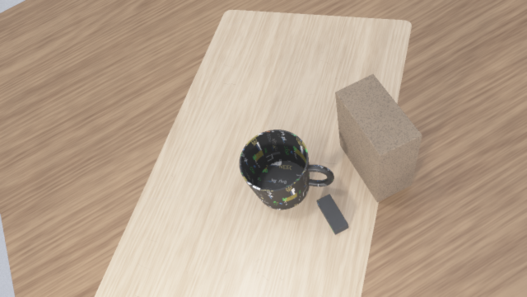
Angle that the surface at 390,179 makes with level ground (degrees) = 90
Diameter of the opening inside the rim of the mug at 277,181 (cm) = 9
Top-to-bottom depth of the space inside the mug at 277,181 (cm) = 8
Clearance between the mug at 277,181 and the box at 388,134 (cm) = 4
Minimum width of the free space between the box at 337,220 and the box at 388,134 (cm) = 5
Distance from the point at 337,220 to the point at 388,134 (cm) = 15
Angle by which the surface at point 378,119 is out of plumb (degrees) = 90
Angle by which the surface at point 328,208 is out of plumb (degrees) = 90
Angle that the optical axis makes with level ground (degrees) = 58
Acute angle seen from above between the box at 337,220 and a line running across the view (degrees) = 65
